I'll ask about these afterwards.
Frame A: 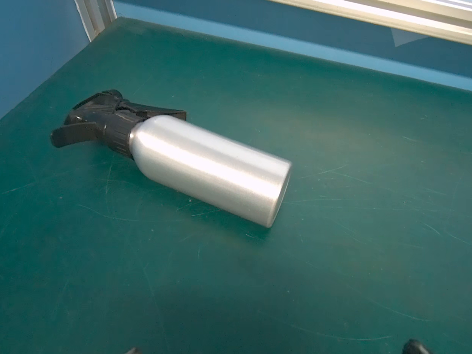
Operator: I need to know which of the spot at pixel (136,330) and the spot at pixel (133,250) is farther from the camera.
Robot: spot at pixel (133,250)
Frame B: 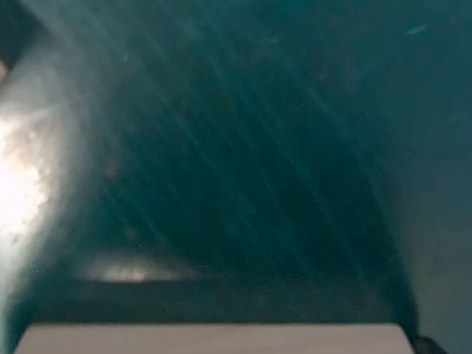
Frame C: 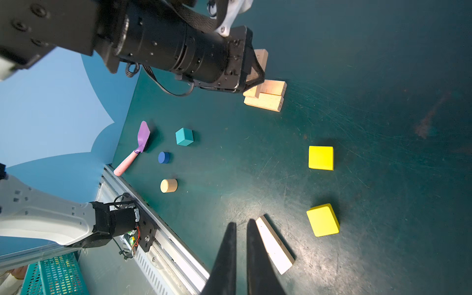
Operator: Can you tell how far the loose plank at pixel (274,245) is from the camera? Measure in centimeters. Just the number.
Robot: 25.9
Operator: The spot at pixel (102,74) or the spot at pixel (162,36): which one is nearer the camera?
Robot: spot at pixel (162,36)
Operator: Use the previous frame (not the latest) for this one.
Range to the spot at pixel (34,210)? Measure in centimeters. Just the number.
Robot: 8.8
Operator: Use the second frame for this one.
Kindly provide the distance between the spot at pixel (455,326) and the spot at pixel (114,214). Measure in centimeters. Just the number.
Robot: 6.8
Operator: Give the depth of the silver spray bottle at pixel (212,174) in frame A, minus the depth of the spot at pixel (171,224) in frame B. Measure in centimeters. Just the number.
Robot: 7.4
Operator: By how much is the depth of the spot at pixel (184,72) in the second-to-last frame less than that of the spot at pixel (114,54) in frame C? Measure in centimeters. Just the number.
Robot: 5.3
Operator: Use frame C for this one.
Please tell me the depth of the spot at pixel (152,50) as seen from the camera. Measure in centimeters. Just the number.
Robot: 13.4
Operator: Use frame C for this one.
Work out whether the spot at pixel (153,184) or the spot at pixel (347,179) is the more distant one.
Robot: spot at pixel (153,184)
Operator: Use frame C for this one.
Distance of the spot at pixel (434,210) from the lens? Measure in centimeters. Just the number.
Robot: 18.6
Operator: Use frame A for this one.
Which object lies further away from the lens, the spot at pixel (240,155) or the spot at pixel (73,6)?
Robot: spot at pixel (73,6)
